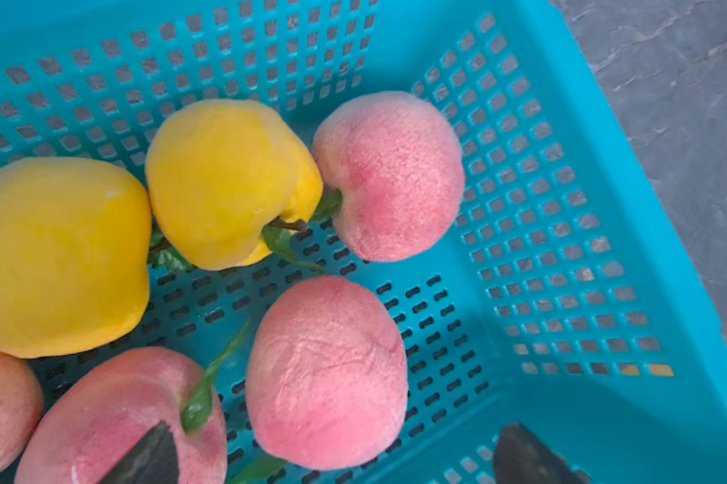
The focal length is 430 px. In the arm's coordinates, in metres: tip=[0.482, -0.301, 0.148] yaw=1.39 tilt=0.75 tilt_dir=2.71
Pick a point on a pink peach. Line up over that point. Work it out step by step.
Pink peach: pixel (327, 358)
Going straight down, the gripper lands at: (293, 390)
Offset right in the image ≈ 0.013 m
Offset up in the image ≈ 0.011 m
Image right, in the arm's axes = (cos(yaw), sin(yaw)) = (cos(1.39), sin(1.39)) = (0.180, 0.984)
Image up, in the arm's axes = (-sin(yaw), cos(yaw)) = (-0.984, 0.180)
Move = offset right × image right + offset up × image up = 0.013 × (0.180, 0.984) + 0.011 × (-0.984, 0.180) = (-0.008, 0.015) m
New position = tip + move = (0.482, -0.301) + (-0.008, 0.015) = (0.474, -0.286) m
Length of the move = √((-0.008)² + 0.015²) = 0.017 m
Lined up before moving (within 0.02 m)? 0.017 < 0.02, so yes
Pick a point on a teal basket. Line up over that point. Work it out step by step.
Teal basket: pixel (556, 318)
Going straight down, the gripper lands at: (293, 390)
Offset right in the image ≈ 0.133 m
Offset up in the image ≈ 0.024 m
Image right, in the arm's axes = (cos(yaw), sin(yaw)) = (cos(1.39), sin(1.39)) = (0.180, 0.984)
Image up, in the arm's axes = (-sin(yaw), cos(yaw)) = (-0.984, 0.180)
Move = offset right × image right + offset up × image up = 0.133 × (0.180, 0.984) + 0.024 × (-0.984, 0.180) = (0.000, 0.135) m
New position = tip + move = (0.482, -0.301) + (0.000, 0.135) = (0.482, -0.166) m
Length of the move = √(0.000² + 0.135²) = 0.135 m
Lined up before moving (within 0.02 m)? 0.135 ≥ 0.02, so no
